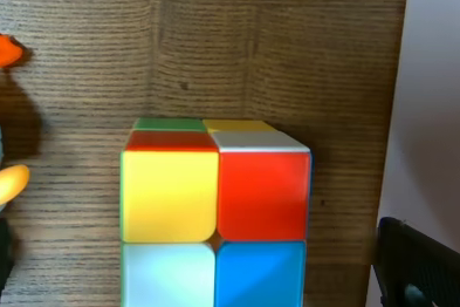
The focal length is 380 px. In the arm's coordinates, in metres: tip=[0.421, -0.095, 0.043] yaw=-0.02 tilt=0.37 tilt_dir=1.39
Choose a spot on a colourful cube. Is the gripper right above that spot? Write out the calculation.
Colourful cube: pixel (210, 212)
Going straight down, the gripper lands at: (189, 229)
Offset right in the picture ≈ 0.005 m
Offset up in the picture ≈ 0.004 m
Picture right, in the arm's axes = (cos(yaw), sin(yaw)) = (cos(-0.02), sin(-0.02)) = (1.000, -0.020)
Picture up, in the arm's axes = (-sin(yaw), cos(yaw)) = (0.020, 1.000)
Move = offset right * picture right + offset up * picture up = 0.005 * (1.000, -0.020) + 0.004 * (0.020, 1.000) = (0.005, 0.004) m
Goal = tip + move = (0.421, -0.095) + (0.005, 0.004) = (0.426, -0.091) m
Distance to move = sqrt(0.005^2 + 0.004^2) = 0.006 m
Lined up (within 0.02 m)? 0.006 < 0.02, so yes
